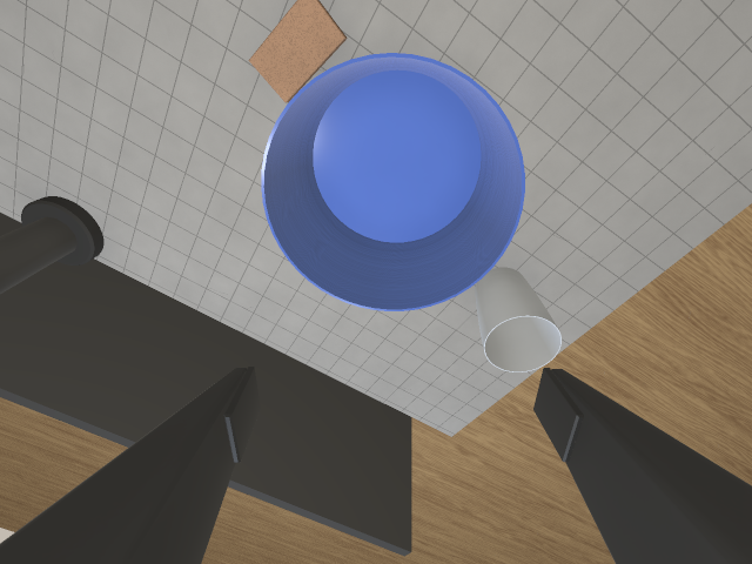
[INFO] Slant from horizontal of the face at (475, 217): 83 deg
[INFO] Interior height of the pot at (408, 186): 4.9 inches
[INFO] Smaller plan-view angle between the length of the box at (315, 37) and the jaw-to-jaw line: 42 deg
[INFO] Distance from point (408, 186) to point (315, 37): 6.5 inches
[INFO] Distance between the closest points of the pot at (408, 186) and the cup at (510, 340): 2.7 inches
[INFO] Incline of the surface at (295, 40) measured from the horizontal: 0 deg
